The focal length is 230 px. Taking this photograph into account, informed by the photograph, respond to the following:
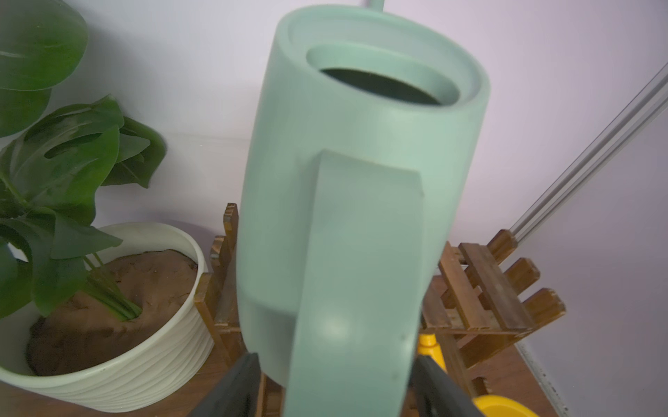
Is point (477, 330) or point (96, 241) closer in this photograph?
point (96, 241)

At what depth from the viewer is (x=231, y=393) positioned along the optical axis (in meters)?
0.070

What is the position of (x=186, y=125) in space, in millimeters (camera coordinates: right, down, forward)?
(-186, -117, 295)

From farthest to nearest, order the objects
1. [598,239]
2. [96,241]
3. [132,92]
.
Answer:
[598,239], [132,92], [96,241]

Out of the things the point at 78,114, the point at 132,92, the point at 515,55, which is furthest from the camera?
the point at 515,55

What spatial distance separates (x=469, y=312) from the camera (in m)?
0.230

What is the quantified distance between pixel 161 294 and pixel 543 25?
584 mm

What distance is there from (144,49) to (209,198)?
181 mm

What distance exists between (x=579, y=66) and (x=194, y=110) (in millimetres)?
519

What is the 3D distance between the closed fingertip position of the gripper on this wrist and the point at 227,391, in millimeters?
41

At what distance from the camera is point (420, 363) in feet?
0.282

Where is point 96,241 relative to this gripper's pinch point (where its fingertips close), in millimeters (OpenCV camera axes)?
(-191, -38, 93)

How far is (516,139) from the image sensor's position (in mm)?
392

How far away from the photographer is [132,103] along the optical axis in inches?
10.63

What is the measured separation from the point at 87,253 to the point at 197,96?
0.192 meters

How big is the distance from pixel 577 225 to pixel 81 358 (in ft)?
2.702

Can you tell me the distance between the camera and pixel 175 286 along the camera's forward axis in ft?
1.070

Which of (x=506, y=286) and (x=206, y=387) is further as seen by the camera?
(x=206, y=387)

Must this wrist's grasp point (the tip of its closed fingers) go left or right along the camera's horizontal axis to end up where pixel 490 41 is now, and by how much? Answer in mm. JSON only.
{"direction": "right", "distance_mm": 191}

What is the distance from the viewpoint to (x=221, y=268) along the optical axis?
193 mm

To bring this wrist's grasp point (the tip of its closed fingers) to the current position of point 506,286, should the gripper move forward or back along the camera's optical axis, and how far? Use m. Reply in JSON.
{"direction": "forward", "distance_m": 0.160}

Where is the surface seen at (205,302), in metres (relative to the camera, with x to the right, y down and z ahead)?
(-0.091, 0.051, 0.165)

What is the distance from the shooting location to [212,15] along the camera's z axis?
0.757ft

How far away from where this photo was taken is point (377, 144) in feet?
0.243

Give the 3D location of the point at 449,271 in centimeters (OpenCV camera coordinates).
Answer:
(12.4, 4.7, 25.3)

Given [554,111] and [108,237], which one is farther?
[554,111]

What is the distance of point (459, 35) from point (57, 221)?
42.3 centimetres
